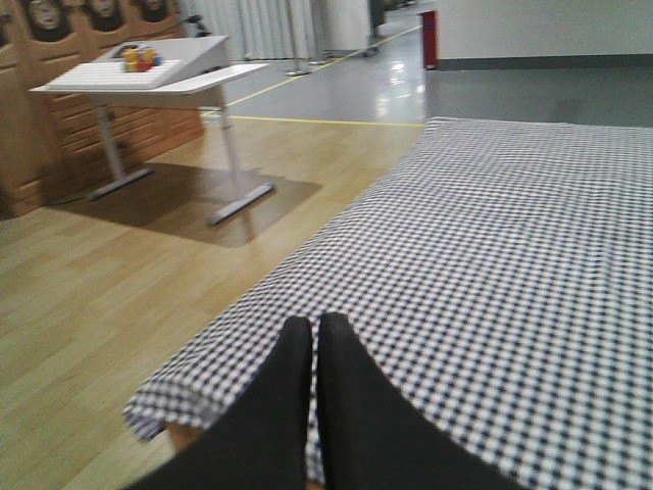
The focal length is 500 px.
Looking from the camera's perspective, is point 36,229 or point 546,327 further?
point 36,229

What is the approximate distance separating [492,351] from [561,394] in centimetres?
10.1

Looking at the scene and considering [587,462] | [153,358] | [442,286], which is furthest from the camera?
[153,358]

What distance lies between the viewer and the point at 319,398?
89mm

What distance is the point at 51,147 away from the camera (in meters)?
2.767

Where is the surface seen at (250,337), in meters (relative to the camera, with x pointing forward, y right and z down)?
(0.839, -0.107, 0.187)

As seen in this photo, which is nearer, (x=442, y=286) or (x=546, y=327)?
(x=546, y=327)

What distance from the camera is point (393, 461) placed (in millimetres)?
64

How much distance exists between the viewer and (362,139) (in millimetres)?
3371

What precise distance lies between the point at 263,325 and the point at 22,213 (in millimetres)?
2378

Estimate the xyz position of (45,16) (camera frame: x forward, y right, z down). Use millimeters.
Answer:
(2908, -1537, -1187)

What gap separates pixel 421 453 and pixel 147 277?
2038mm

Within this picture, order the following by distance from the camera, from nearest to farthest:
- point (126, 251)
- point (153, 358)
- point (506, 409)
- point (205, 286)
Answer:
point (506, 409)
point (153, 358)
point (205, 286)
point (126, 251)

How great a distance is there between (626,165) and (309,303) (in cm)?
93.1

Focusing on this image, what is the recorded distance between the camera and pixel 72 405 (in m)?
1.398

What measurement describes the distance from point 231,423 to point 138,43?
299.5cm

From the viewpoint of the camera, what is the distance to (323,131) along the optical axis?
364.5 cm

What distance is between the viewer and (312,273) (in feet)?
3.191

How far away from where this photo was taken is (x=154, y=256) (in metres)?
2.132

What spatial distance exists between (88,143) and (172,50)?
0.816m

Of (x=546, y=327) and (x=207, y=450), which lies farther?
(x=546, y=327)

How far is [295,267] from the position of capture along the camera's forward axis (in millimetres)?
1013

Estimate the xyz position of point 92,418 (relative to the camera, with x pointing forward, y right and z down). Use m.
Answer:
(1.349, -0.587, 0.511)
